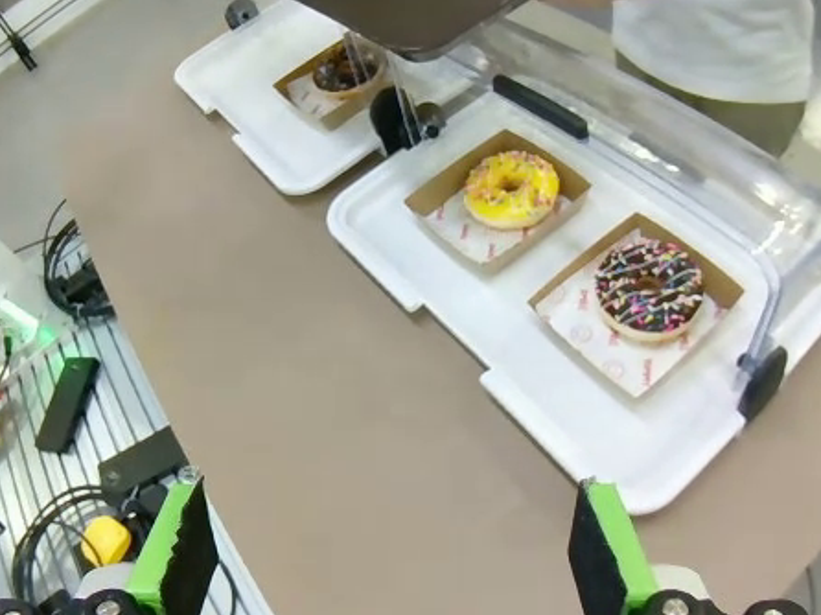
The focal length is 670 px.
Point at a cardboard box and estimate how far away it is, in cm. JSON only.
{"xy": [490, 247], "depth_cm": 62.4}
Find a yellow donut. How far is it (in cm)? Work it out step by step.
Location: (514, 186)
Opposite edges: (466, 190), (558, 190)
Span in pixels = 558 - 466 = 92 px
Actual span: about 9.1 cm
Distance = focal length * actual span / span in pixels = 670 * 9.1 / 92 = 66.3 cm
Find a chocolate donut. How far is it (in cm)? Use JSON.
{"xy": [648, 284], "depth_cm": 52.0}
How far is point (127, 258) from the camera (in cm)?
81.4
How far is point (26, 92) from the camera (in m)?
3.272
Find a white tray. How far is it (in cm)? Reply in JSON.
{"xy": [648, 444], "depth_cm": 47.7}
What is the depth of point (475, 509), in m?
0.505
